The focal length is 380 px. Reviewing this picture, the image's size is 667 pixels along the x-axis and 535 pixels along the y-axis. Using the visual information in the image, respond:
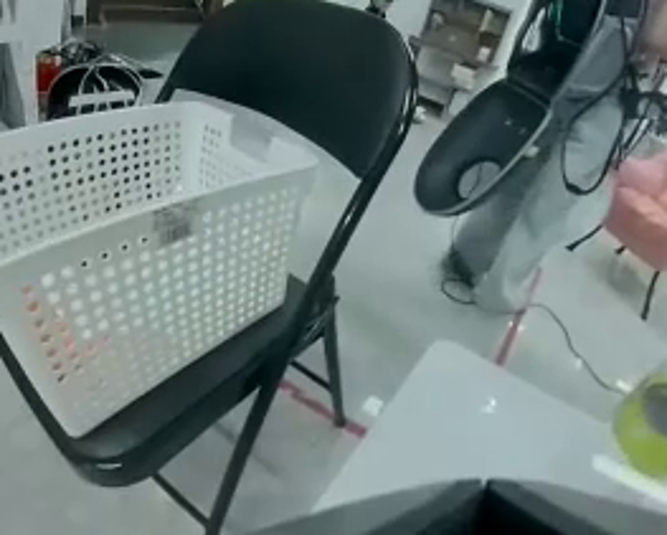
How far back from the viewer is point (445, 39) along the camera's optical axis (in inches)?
141.57

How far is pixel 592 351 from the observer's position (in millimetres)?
1162

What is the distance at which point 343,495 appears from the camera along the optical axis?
1.074ft

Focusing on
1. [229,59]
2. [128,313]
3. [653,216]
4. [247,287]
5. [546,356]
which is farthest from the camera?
[653,216]

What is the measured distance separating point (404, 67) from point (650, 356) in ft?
5.020

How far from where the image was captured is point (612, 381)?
40.97 inches

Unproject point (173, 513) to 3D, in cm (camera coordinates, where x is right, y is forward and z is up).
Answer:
(-33.1, 67.6, -44.7)

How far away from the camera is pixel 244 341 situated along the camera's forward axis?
1.639 feet

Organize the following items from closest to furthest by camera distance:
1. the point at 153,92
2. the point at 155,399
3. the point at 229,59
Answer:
the point at 155,399 < the point at 229,59 < the point at 153,92

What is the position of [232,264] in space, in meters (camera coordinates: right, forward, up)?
(-0.107, 0.425, 0.003)

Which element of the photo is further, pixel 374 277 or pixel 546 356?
pixel 374 277

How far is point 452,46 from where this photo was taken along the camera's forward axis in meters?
3.581

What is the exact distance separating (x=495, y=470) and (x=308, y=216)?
139.7cm

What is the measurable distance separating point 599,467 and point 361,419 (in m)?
0.613

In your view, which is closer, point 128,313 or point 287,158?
point 128,313

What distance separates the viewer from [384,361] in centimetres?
105.9

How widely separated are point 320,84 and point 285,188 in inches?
6.86

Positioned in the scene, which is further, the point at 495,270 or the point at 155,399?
the point at 495,270

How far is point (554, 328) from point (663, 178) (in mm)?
1245

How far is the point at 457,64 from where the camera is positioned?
3304 millimetres

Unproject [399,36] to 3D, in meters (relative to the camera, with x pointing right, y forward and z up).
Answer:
(0.066, 0.449, 0.293)

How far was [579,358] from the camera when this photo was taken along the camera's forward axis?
3.681 ft

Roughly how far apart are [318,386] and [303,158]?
65.4 cm
